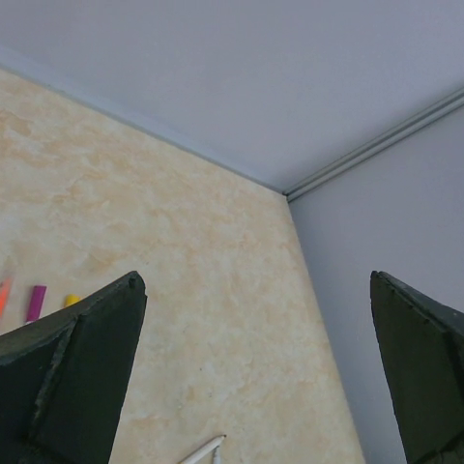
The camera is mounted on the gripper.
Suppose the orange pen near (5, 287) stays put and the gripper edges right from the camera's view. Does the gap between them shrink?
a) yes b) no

b) no

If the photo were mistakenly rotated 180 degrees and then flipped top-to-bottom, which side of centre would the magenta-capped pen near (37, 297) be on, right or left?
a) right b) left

a) right

